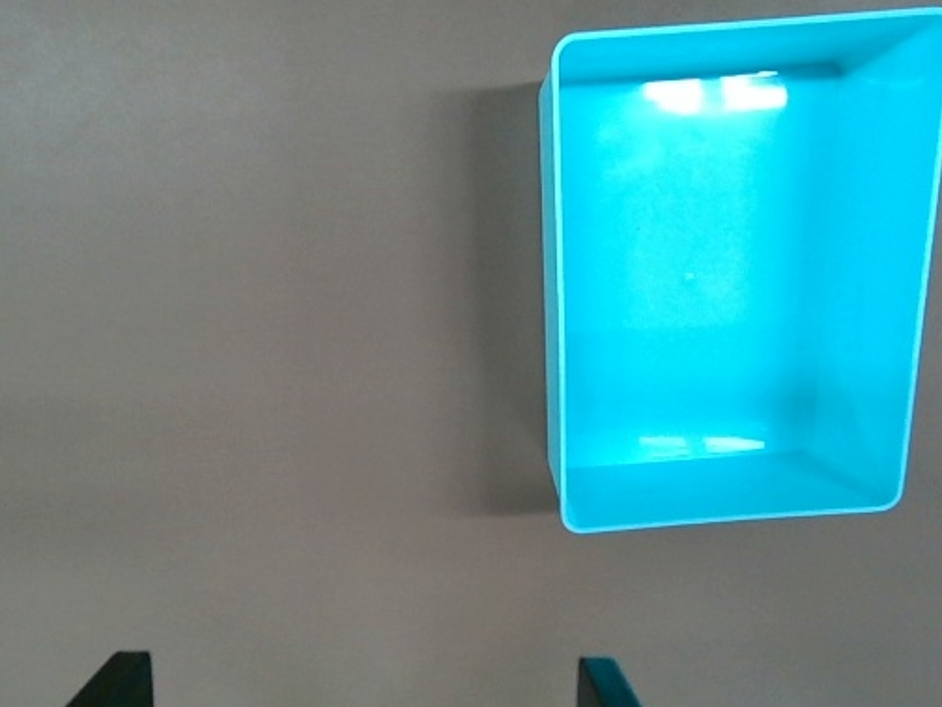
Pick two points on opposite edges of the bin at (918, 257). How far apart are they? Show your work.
Actual span ≈ 32.4 cm
Edges: (746, 22), (761, 518)
Span in the image = √((761 − 746)² + (518 − 22)²) = 496 px
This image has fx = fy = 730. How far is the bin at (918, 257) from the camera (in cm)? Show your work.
Depth = focal length × actual span ÷ span in the image = 730 × 32.4 ÷ 496 = 47.7 cm
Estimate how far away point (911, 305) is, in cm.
47.5
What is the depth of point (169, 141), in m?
0.529
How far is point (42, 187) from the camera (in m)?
0.536
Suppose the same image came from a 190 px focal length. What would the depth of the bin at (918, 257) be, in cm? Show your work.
Depth = focal length × actual span ÷ span in the image = 190 × 32.4 ÷ 496 = 12.4 cm
